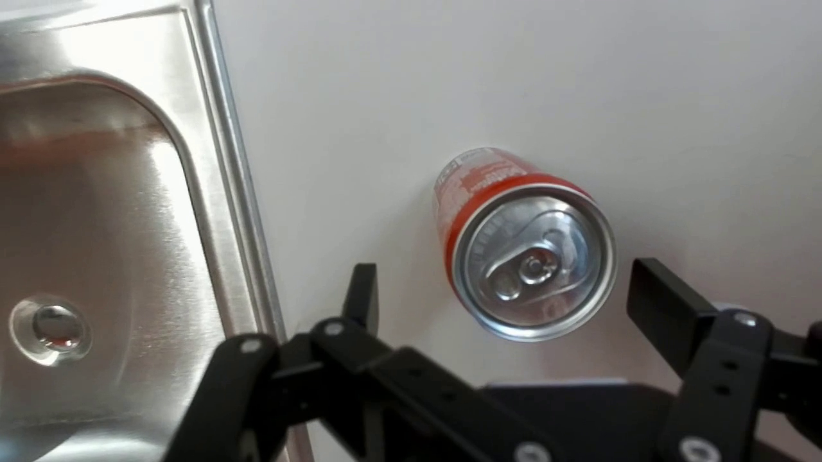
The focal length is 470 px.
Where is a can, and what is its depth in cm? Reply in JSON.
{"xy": [523, 228], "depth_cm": 15.2}
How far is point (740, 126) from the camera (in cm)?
24.4
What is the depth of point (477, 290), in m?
0.157
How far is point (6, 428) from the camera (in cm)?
30.2
